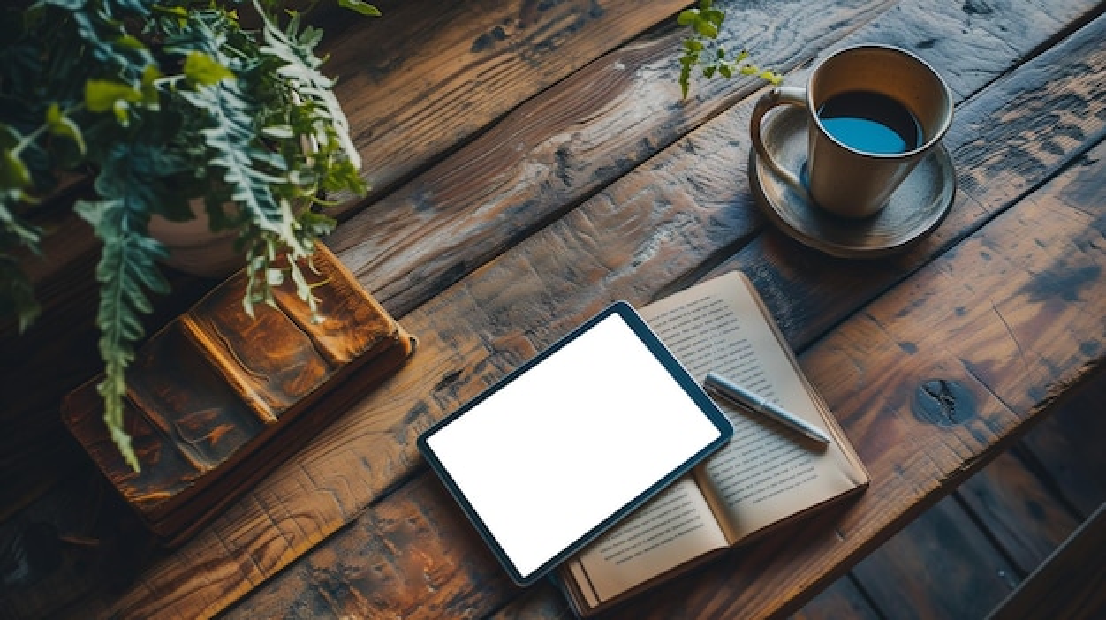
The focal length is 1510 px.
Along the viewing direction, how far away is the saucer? about 122.0 centimetres
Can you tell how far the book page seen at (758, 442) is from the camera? about 116.1 centimetres
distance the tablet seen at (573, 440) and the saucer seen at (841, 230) about 27.9 centimetres
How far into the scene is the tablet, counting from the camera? about 116.4 centimetres
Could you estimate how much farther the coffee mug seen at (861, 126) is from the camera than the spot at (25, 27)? about 20.3 centimetres
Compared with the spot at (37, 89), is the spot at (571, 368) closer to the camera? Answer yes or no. no
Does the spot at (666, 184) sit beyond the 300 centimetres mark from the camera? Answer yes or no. no
